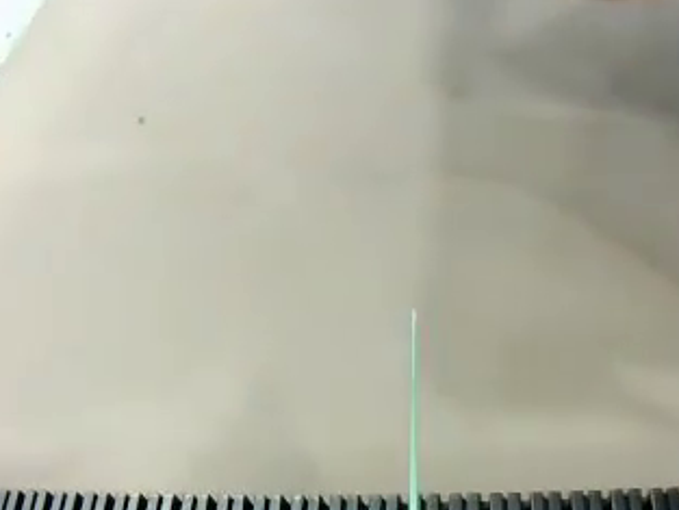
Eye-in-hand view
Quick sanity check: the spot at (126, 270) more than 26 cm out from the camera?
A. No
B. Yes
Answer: B
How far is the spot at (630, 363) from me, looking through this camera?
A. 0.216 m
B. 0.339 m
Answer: B
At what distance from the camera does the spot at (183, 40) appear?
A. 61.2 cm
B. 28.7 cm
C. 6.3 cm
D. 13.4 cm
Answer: A
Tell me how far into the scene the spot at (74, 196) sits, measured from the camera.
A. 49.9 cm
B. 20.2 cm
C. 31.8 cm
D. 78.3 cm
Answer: A
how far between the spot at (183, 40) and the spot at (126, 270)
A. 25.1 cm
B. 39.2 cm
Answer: A
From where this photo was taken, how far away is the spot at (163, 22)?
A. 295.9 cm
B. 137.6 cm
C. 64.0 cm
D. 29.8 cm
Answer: C
